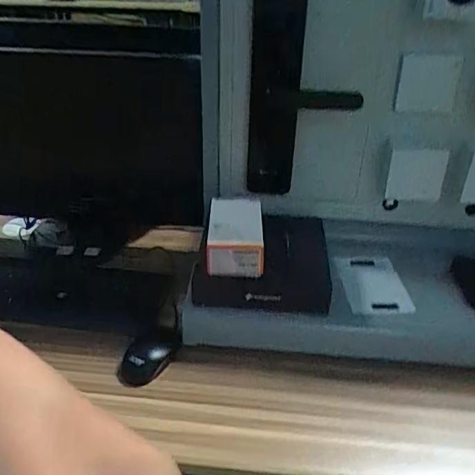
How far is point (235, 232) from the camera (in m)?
0.74
